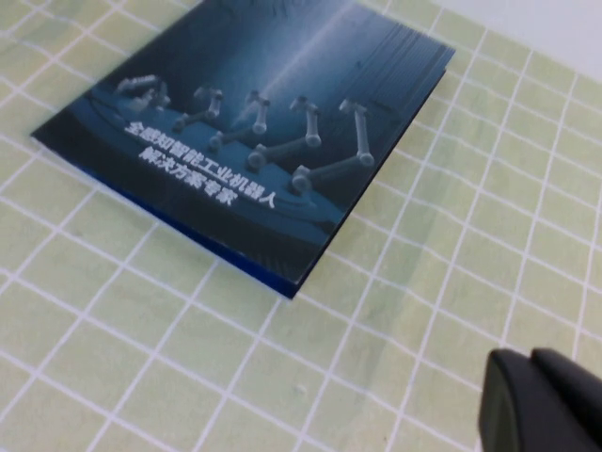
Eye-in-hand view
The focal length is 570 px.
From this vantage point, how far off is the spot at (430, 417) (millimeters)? It's about 342 millimeters away.
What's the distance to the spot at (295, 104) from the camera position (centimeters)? Close to 44.0 centimeters.
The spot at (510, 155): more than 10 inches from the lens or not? Yes
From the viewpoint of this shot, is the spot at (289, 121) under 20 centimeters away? No
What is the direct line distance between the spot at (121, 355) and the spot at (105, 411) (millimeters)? Approximately 31 millimeters.
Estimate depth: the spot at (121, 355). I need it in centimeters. Estimated at 32.1 centimeters.
